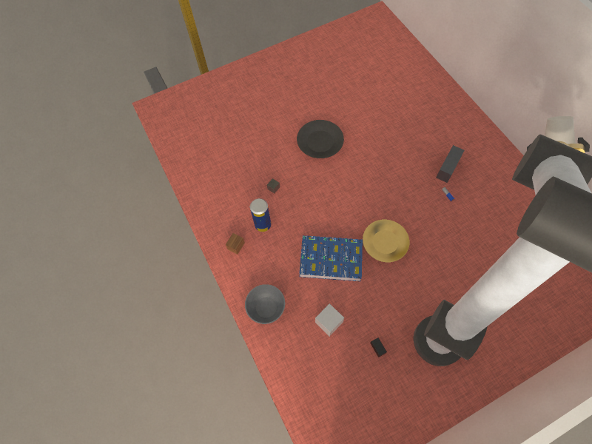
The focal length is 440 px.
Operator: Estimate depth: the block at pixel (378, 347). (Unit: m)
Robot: Roughly 1.21 m from the viewpoint.
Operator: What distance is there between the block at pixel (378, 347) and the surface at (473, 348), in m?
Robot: Around 0.27 m, point to point.
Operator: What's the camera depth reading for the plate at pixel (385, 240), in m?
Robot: 1.37 m, roughly.
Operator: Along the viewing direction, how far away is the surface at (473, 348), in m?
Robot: Maybe 1.03 m.
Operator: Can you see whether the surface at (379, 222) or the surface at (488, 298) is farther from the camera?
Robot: the surface at (379, 222)
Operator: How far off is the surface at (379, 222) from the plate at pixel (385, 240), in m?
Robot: About 0.06 m.
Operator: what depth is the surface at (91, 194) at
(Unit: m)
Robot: Its depth is about 2.51 m.
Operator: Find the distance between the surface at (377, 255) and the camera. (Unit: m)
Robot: Maybe 1.34 m.
